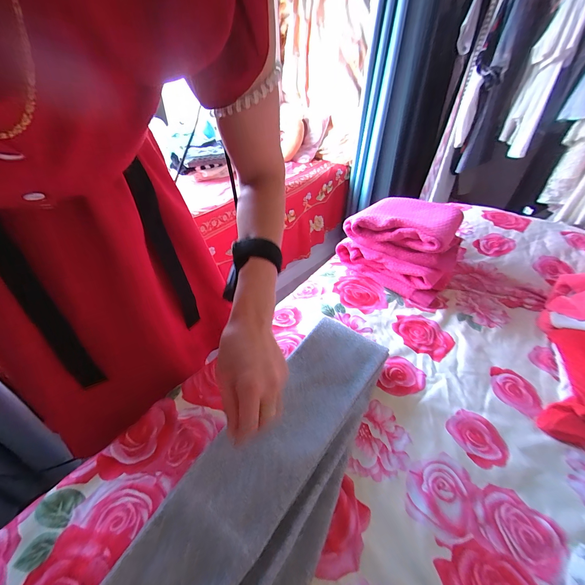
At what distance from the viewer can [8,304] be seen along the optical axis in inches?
12.65

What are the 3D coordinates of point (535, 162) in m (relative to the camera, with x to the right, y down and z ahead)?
(1.126, -0.601, 1.244)

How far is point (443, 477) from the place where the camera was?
34.0 cm

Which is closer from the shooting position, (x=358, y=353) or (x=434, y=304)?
(x=358, y=353)

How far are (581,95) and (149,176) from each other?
1518mm

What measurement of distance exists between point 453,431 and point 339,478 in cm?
18.9

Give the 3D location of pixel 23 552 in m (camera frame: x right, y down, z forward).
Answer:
(-0.281, 0.271, 0.280)

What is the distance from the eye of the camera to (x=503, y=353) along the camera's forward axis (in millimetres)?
503

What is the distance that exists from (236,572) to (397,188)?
1541 mm

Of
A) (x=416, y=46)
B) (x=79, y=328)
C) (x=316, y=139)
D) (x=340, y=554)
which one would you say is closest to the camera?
(x=340, y=554)

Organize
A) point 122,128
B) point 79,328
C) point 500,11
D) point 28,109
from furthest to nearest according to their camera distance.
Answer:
point 500,11, point 79,328, point 122,128, point 28,109

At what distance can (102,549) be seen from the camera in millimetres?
273

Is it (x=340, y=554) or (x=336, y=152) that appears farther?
(x=336, y=152)

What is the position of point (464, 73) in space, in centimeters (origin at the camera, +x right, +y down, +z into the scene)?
(70.4, -89.6, 109.7)

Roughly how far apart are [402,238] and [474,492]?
17.52 inches

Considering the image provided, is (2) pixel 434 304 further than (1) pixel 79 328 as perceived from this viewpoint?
Yes

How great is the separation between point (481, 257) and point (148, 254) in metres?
0.739

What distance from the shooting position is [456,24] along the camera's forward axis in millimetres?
1063

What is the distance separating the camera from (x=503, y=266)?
64.6 cm

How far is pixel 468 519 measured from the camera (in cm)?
30.9

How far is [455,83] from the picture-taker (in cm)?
114.0

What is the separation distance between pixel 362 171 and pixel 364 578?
144.2cm

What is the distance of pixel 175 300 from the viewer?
485 millimetres
